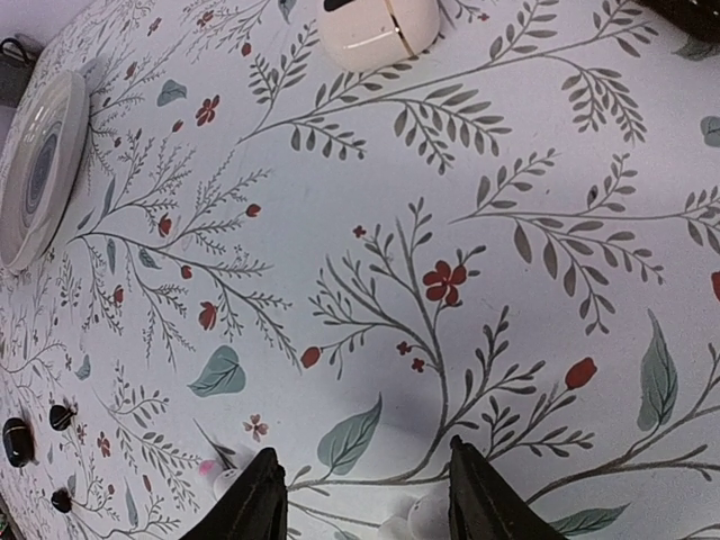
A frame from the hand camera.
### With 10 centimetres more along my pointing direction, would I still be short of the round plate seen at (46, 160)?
Yes

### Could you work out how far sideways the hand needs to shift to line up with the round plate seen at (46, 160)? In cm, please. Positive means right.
-28.2

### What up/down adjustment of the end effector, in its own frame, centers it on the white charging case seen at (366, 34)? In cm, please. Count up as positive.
11.0

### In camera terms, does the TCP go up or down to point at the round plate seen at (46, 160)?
up

